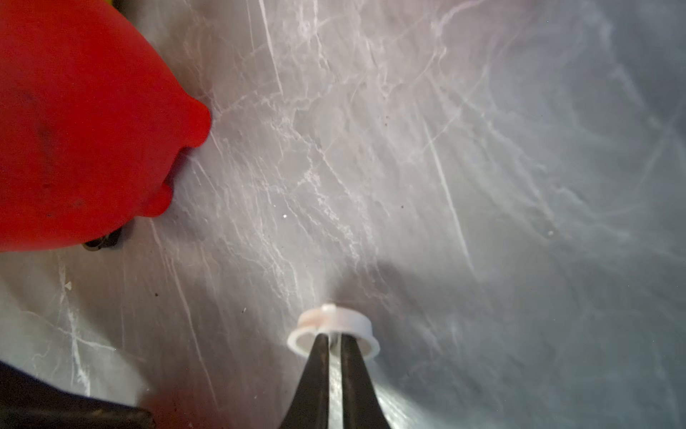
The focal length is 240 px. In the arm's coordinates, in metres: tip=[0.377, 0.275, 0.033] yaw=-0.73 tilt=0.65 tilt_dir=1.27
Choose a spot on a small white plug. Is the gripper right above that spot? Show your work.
Small white plug: pixel (334, 327)
Going straight down, the gripper lands at: (337, 346)
Gap right in the picture ≈ -0.001 m
Gap up in the picture ≈ 0.007 m
Picture right, in the arm's axes = (cos(yaw), sin(yaw)) = (cos(-0.73), sin(-0.73)) = (0.745, -0.667)
Picture up, in the arm's axes = (-sin(yaw), cos(yaw)) = (0.667, 0.745)
Move = gap right × picture right + gap up × picture up = -0.001 × (0.745, -0.667) + 0.007 × (0.667, 0.745) = (0.004, 0.006) m
New position = tip + move = (0.377, 0.275) + (0.004, 0.006) = (0.381, 0.281) m
Distance to move = √(0.004² + 0.006²) = 0.007 m
Lined up (within 0.02 m)? 0.007 < 0.02, so yes
